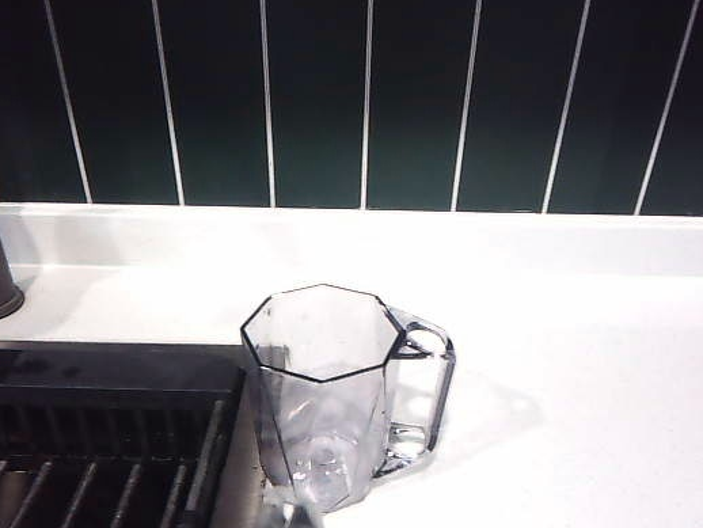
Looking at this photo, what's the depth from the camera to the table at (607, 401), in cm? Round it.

about 41 cm

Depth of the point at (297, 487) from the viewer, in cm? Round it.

about 32 cm

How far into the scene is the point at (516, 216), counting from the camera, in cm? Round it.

about 53 cm

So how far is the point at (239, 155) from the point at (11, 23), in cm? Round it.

about 19 cm

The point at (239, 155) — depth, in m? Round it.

about 0.51 m

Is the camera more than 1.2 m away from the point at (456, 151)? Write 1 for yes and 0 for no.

0

